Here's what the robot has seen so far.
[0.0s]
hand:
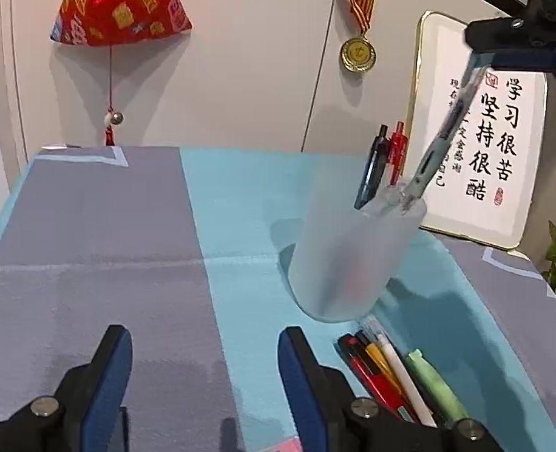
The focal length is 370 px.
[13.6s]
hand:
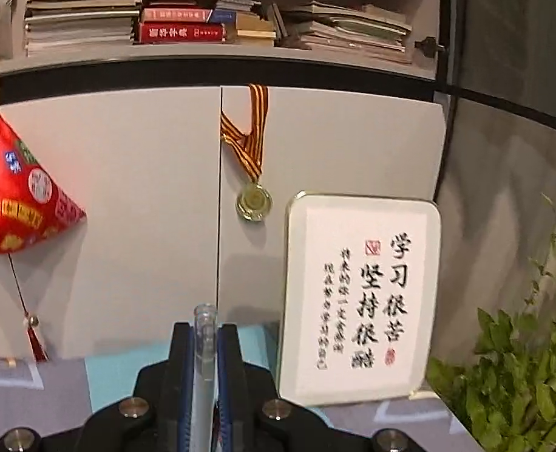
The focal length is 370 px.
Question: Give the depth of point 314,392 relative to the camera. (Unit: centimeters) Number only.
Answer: 39.9

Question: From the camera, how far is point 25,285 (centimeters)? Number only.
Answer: 53.8

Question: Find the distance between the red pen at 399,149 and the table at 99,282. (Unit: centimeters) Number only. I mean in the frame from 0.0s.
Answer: 22.8

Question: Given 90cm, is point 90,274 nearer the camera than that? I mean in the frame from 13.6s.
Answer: yes

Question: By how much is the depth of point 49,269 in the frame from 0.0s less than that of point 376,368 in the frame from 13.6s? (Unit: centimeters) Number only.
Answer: 17.9

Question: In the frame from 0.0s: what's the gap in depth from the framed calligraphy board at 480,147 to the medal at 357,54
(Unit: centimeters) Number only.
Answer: 22.2

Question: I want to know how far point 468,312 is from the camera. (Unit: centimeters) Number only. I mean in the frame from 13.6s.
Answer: 86.6

